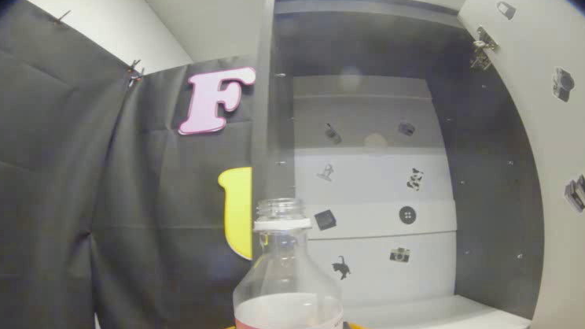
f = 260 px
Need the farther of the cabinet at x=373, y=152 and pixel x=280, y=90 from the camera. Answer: The cabinet at x=373, y=152.
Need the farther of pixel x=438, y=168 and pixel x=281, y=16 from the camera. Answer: Pixel x=438, y=168.
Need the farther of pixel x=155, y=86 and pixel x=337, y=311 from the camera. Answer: Pixel x=155, y=86.
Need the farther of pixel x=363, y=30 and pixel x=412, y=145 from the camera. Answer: Pixel x=412, y=145.
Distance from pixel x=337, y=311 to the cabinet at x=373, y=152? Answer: 52.2 centimeters.
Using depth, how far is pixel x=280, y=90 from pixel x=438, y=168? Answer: 43.1 centimeters.
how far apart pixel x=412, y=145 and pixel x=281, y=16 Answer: 44.4 centimeters.
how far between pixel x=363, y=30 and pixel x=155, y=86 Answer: 99.4 centimeters.
